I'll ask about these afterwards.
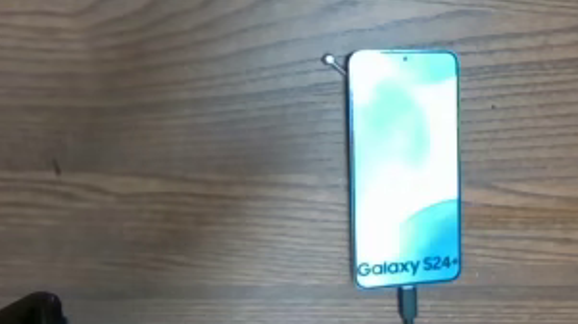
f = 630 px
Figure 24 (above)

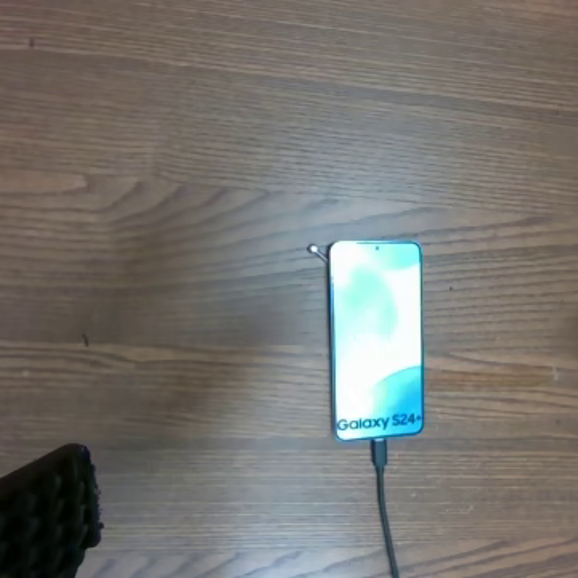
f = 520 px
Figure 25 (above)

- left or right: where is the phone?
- right
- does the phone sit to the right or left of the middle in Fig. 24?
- right
